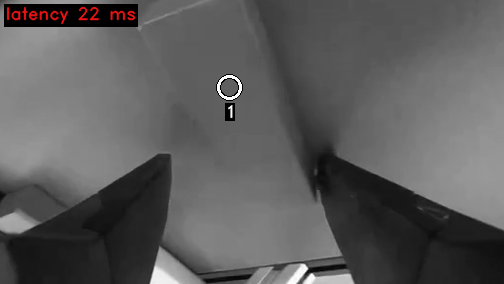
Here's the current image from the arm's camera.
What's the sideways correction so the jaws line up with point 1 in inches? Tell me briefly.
0.3 inches to the left, more or less.

